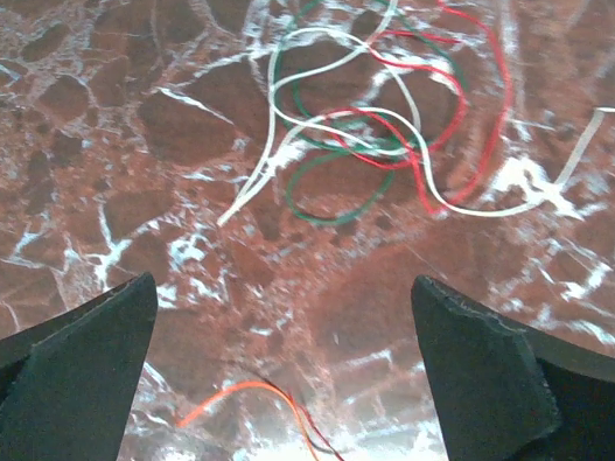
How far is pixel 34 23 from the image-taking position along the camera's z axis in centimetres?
31.2

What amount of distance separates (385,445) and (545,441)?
28.5 cm

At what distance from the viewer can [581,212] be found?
0.35 metres

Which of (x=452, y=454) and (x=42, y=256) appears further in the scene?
(x=42, y=256)

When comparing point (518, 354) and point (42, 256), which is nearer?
point (518, 354)

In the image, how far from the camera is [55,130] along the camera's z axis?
313 millimetres

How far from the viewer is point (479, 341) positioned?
0.328ft

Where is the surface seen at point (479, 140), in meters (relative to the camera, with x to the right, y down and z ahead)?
(0.126, -0.066, 0.340)

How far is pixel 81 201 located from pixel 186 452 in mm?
193

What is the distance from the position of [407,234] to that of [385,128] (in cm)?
7.8

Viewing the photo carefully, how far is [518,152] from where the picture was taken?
0.34m

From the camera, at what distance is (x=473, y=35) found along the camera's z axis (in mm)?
340

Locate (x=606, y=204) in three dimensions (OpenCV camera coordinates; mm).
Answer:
(222, -19, 348)

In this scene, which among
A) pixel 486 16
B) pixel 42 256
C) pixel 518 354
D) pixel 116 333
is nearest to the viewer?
pixel 518 354

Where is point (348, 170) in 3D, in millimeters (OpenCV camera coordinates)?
(29, -43, 332)

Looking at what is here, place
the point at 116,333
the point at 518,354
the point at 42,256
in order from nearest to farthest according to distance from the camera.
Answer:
the point at 518,354, the point at 116,333, the point at 42,256

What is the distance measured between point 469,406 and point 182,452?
27.6 cm

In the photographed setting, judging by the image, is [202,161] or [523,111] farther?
[523,111]

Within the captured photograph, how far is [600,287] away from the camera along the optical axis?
1.140 ft

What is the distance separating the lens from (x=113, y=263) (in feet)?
1.04

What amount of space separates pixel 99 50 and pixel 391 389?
321mm

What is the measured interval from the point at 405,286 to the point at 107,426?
0.26 meters

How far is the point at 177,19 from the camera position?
12.63 inches
